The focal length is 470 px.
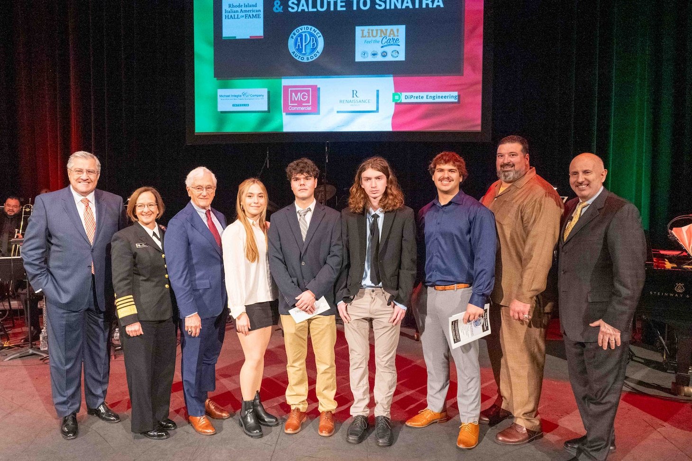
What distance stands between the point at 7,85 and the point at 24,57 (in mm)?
450

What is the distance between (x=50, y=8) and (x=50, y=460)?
6027 millimetres

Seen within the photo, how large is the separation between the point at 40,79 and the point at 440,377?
6529 mm

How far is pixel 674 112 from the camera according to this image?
4918 millimetres

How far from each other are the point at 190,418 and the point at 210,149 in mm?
3975

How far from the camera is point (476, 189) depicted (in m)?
5.53

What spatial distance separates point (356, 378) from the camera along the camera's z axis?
2.67 m

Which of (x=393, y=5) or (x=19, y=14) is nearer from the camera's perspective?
(x=393, y=5)

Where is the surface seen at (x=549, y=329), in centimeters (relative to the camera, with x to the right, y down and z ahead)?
(214, 104, 497)

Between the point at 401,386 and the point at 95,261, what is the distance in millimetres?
2199

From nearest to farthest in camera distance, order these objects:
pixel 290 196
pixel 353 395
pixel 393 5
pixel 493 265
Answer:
pixel 493 265 → pixel 353 395 → pixel 393 5 → pixel 290 196

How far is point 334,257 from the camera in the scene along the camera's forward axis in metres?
2.62

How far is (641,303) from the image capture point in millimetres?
3201

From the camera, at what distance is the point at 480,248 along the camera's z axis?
249 cm

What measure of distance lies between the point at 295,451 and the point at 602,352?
1.64 metres

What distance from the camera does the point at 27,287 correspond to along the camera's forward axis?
417 centimetres

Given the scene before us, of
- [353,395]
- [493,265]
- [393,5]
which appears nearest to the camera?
[493,265]

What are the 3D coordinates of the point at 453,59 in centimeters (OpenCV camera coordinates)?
(109, -173, 479)

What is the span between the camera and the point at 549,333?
4855mm

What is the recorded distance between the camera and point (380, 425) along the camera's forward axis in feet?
8.57

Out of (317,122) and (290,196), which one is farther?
(290,196)

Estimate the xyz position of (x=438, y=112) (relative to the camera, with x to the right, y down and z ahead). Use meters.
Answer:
(0.94, -1.20, 4.85)

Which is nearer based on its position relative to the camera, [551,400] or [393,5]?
[551,400]
